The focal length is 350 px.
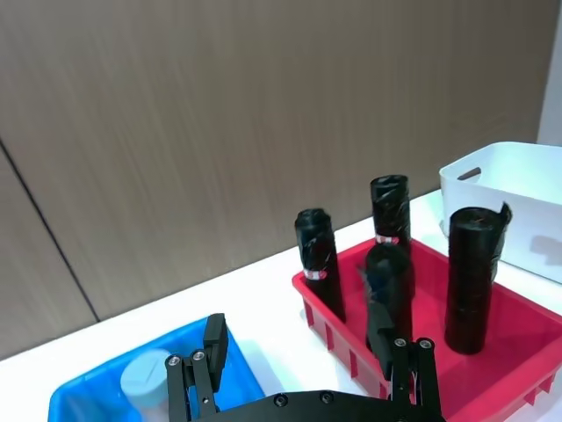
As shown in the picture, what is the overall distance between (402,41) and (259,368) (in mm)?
553

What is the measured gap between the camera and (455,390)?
0.342 meters

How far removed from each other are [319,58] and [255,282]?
1.204 ft

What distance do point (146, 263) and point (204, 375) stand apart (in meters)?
0.418

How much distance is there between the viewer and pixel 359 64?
564mm

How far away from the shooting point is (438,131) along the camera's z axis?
685 mm

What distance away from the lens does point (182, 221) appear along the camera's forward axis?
532mm

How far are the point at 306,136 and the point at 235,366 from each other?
1.197ft

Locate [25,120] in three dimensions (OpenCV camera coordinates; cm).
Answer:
(-30.7, -10.3, 40.8)

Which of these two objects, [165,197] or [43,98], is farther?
[165,197]

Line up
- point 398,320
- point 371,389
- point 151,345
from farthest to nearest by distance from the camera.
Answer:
1. point 151,345
2. point 371,389
3. point 398,320

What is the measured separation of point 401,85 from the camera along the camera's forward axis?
612 millimetres

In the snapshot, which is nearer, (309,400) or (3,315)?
(309,400)

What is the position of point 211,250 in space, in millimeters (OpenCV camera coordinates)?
(-117, 72, 569)

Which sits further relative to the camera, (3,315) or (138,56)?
(3,315)

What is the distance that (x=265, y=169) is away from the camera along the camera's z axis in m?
0.560

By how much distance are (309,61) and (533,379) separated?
46.8 cm

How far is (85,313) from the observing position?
0.516 metres

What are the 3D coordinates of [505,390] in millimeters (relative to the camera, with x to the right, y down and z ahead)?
(173, 143, 265)

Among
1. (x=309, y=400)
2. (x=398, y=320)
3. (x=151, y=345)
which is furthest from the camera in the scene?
(x=151, y=345)

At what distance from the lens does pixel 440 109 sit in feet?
2.190

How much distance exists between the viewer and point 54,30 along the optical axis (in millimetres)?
393

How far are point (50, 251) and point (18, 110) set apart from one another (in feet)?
0.609
